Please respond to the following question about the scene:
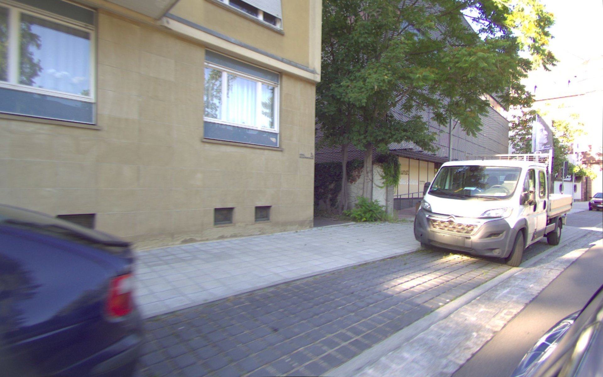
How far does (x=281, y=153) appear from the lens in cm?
892

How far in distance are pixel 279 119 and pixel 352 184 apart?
212 inches

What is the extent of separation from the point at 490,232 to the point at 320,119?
763cm

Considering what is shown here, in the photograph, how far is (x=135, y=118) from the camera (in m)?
6.29

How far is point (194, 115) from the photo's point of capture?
7133mm

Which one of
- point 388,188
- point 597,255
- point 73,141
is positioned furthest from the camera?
point 388,188

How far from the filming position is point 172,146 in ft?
22.2

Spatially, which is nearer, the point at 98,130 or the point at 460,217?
the point at 98,130

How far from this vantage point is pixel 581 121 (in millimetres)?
37269

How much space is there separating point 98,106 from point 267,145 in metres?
3.99

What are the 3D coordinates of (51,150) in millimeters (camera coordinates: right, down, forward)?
(-4238, -580, 5375)

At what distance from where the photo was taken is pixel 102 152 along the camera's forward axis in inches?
232

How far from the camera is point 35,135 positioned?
5.22m

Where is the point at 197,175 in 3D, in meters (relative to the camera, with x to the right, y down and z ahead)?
(-2.30, -0.21, 7.21)

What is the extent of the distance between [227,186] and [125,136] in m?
2.47

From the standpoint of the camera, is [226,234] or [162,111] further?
[226,234]

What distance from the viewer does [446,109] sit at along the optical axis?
15011mm

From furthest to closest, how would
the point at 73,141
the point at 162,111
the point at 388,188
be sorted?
the point at 388,188, the point at 162,111, the point at 73,141

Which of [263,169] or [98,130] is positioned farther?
[263,169]

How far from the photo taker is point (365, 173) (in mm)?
12192

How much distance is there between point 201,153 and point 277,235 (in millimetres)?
2820

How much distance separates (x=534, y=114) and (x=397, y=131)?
42448mm

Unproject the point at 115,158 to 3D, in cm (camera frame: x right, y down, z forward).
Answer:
(-351, -49, 603)
